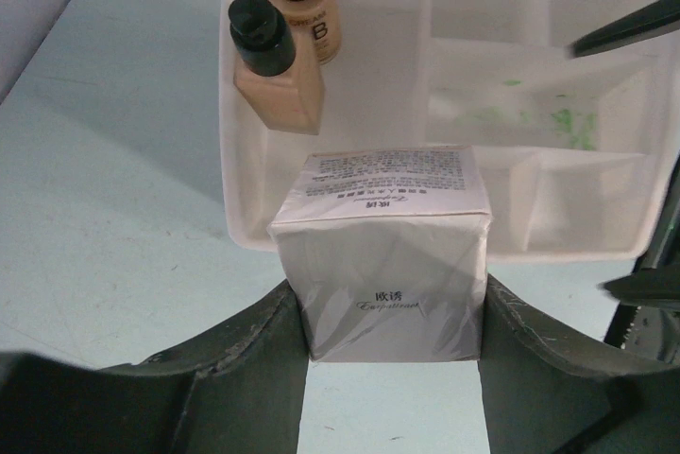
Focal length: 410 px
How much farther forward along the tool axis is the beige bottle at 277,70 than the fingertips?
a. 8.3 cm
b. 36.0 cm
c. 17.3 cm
a
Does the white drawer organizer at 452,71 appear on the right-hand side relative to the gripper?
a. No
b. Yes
b
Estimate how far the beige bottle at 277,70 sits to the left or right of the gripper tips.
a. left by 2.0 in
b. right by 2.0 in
a
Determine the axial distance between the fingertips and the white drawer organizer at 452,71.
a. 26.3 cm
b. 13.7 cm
b
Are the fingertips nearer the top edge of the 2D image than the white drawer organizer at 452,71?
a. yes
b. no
b
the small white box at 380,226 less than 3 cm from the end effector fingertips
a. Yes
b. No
b
